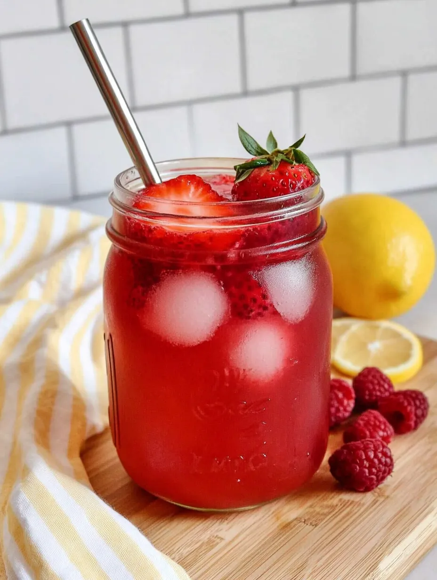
To grasp the glass mason jar with drink at <220, 329>, the gripper must open about 79 mm.
The longest side of the glass mason jar with drink at <220, 329> is approximately 134 mm.
The camera sees the whole strawberry at <271, 170> at a depth of 385 mm.
The true length of the sliced strawberry at <177, 207>, not its pixel size, is 38 mm.
The metal straw at <115, 101> is approximately 7 mm in width.
The depth of the lemon at <377, 254> is 552 mm.
